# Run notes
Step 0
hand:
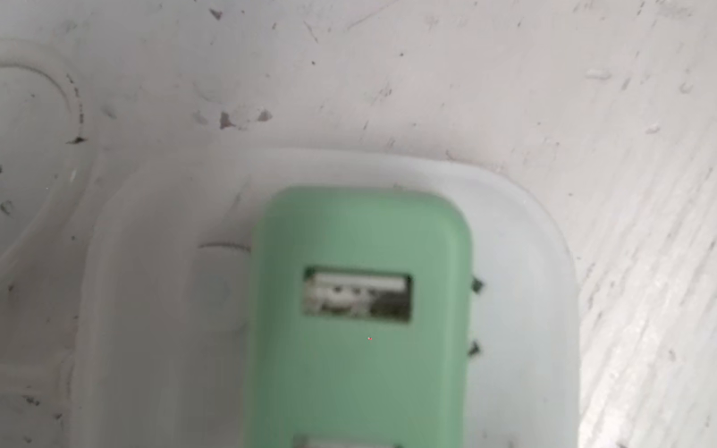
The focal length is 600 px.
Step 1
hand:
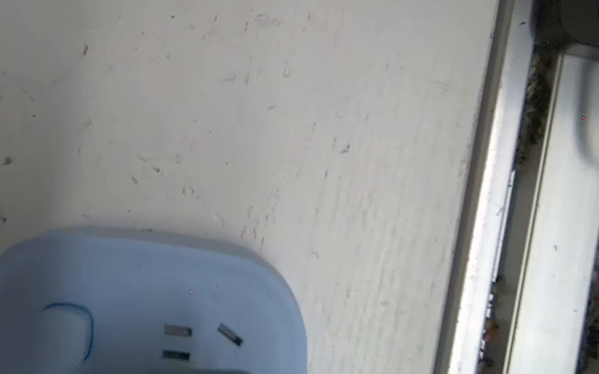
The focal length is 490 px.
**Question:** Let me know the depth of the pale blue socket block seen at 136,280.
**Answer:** Somewhere near 13.0cm.

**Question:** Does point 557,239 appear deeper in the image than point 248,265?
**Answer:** Yes.

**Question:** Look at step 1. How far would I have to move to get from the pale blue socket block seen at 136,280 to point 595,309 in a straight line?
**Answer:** Around 14.9cm, point to point.

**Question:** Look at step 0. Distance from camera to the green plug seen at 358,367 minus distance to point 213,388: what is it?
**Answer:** Just about -4.8cm.

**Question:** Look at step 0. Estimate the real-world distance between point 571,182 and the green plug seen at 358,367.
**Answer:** Roughly 8.9cm in a straight line.

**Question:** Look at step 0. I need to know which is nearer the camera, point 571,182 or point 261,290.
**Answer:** Point 261,290 is closer.

